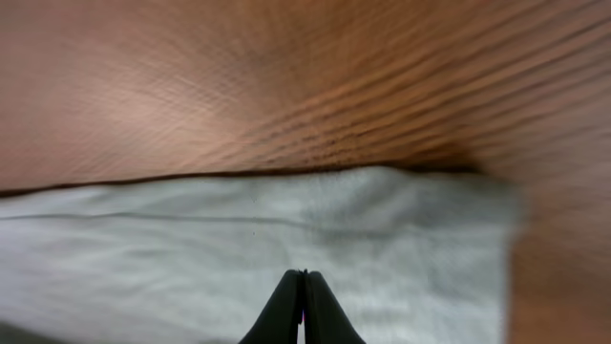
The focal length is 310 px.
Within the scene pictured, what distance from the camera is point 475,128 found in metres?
0.081

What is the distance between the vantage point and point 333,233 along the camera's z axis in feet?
0.344

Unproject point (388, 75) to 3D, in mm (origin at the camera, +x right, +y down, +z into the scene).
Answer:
(22, -24, 80)

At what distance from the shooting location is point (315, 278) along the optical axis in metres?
0.083

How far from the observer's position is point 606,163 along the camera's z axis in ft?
0.254

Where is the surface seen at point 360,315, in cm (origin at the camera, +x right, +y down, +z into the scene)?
(2.2, 5.6, 11.9)

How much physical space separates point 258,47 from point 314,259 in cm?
7.3

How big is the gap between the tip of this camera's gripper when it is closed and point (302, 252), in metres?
0.017

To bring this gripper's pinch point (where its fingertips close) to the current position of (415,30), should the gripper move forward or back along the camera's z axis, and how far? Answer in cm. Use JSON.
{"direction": "back", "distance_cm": 2.1}

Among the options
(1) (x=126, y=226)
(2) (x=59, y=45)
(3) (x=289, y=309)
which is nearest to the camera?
(3) (x=289, y=309)

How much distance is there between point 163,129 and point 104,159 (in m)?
0.030

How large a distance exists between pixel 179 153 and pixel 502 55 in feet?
0.315

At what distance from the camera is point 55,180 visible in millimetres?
121

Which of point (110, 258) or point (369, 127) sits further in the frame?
point (110, 258)

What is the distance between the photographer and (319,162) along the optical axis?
0.094m

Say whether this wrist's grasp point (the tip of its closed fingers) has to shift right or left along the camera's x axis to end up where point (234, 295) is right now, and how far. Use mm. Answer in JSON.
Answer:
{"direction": "left", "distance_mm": 28}

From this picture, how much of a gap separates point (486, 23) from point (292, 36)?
46 millimetres

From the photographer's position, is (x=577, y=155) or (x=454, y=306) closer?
(x=577, y=155)

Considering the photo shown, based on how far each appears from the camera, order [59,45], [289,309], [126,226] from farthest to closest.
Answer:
1. [126,226]
2. [59,45]
3. [289,309]

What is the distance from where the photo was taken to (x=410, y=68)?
78mm

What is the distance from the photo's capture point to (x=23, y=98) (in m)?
0.107

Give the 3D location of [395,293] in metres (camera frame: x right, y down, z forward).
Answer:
(0.033, 0.044, 0.110)

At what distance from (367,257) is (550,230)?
5.4 cm

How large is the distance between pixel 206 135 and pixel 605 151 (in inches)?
4.25

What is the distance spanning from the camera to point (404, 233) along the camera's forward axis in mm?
100

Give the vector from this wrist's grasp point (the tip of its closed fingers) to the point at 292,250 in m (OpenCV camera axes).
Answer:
(-0.003, -0.006, 0.016)

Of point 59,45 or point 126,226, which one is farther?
point 126,226
